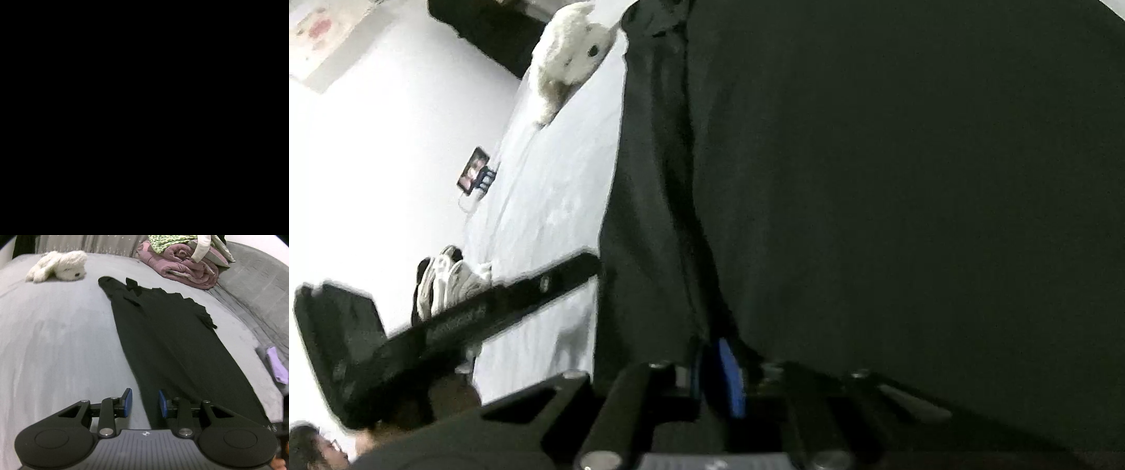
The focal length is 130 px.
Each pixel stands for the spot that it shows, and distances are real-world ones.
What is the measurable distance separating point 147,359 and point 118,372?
0.194ft

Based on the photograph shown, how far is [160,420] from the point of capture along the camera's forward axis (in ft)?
0.546

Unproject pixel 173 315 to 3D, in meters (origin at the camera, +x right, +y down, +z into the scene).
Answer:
(0.083, -0.132, 0.379)

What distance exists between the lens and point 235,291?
741 millimetres

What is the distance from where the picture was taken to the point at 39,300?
252 mm

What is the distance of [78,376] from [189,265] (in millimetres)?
1005

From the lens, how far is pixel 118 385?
18.6 centimetres

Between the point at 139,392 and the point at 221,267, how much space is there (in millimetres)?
1251

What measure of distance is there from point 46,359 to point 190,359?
271 mm

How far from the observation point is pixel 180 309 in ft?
1.403

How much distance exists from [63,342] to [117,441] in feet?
0.675

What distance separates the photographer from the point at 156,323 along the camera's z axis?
0.317 m

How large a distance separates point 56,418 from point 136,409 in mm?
120

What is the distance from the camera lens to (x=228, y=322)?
565 mm

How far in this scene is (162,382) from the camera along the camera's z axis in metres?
0.211

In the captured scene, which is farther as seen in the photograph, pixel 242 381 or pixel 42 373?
pixel 242 381

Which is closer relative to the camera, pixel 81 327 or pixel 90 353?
pixel 90 353

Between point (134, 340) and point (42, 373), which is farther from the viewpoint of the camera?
point (134, 340)

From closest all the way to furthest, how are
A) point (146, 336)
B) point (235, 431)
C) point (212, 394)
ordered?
1. point (235, 431)
2. point (212, 394)
3. point (146, 336)

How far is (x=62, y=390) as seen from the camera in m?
0.150

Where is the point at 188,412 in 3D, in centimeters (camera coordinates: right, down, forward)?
(2.7, 3.3, 7.8)

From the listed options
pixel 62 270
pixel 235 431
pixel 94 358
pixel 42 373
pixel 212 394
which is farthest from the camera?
pixel 62 270

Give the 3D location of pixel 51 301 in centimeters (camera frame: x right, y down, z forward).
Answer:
(-24.5, -15.5, 26.5)
